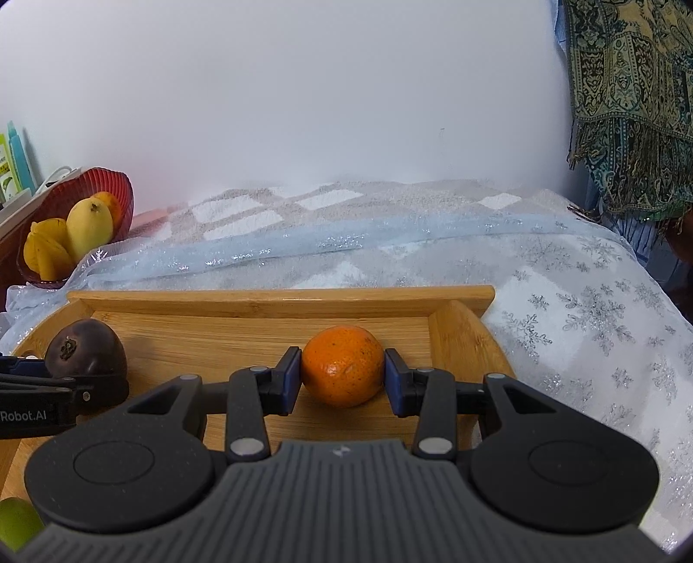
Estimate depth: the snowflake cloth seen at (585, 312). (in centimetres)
20.2 cm
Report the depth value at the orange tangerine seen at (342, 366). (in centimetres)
12.7 cm
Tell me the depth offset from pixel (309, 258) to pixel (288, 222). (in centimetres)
8.0 cm
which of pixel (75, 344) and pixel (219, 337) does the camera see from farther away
Pixel (219, 337)
